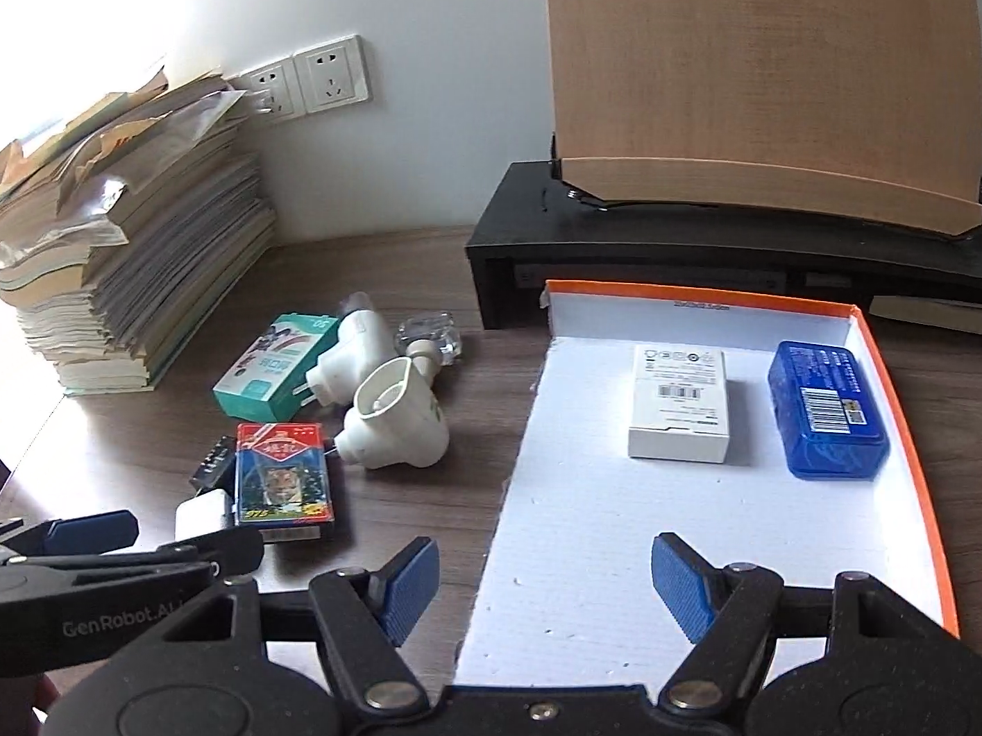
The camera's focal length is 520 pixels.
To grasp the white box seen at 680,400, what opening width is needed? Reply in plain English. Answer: It measures about 5.7 centimetres.
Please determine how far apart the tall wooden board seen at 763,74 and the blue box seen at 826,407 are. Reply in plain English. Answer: approx 26.5 centimetres
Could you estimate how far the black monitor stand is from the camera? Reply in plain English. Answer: That's 35.6 centimetres.
